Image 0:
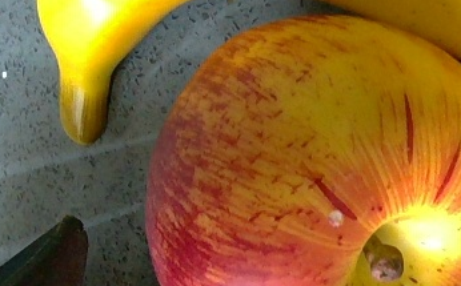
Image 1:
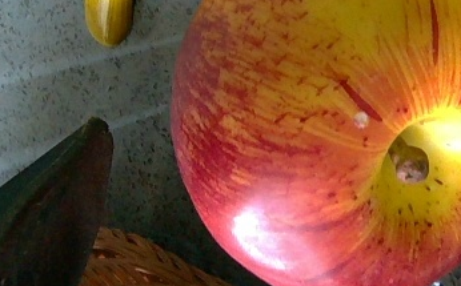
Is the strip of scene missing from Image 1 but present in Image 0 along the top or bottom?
top
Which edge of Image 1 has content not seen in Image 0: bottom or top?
bottom
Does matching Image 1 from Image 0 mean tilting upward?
no
